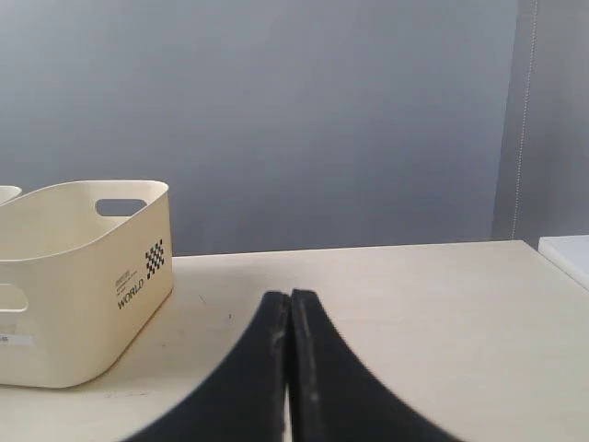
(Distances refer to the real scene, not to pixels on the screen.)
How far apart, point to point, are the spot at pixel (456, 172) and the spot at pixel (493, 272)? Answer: 0.409 m
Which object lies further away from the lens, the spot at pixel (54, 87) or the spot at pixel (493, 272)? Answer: the spot at pixel (54, 87)
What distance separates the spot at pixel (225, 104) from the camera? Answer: 0.902 m
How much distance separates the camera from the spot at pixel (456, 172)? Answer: 0.968 m
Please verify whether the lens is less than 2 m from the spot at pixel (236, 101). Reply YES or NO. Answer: YES
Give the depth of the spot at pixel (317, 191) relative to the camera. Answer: 0.968 m
